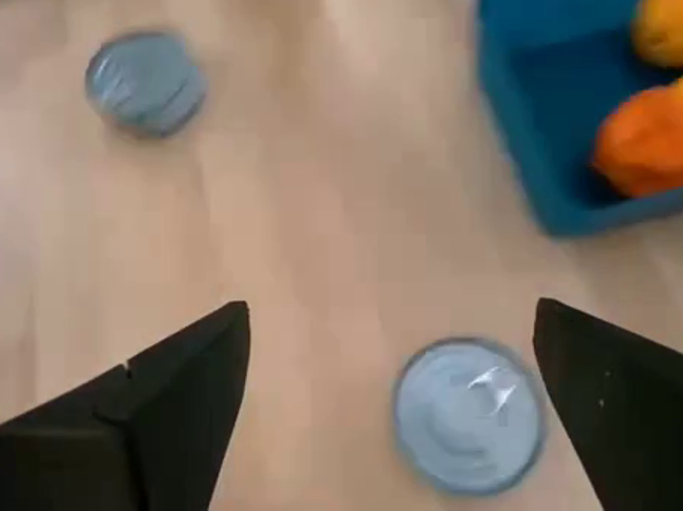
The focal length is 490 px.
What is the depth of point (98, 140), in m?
0.405
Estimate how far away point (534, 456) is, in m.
0.262
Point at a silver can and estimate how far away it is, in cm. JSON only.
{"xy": [470, 412], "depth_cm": 27.7}
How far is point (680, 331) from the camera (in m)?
0.312
